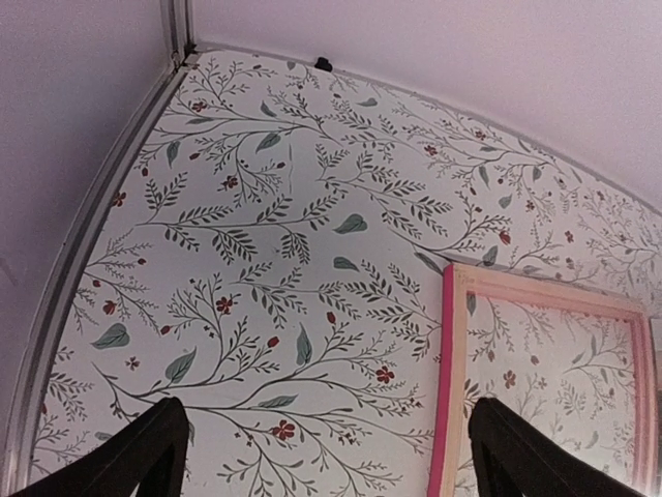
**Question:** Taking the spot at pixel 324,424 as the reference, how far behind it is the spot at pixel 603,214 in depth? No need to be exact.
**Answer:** 0.17 meters

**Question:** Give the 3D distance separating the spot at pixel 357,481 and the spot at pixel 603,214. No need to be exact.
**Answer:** 0.49 meters

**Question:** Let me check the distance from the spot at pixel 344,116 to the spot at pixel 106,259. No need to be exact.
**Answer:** 0.28 meters

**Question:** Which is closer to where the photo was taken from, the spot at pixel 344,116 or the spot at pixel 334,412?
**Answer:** the spot at pixel 334,412

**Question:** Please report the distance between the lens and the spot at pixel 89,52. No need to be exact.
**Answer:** 0.24 meters

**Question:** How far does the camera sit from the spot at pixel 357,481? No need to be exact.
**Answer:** 0.23 meters

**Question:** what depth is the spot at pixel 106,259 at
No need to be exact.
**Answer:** 0.26 meters

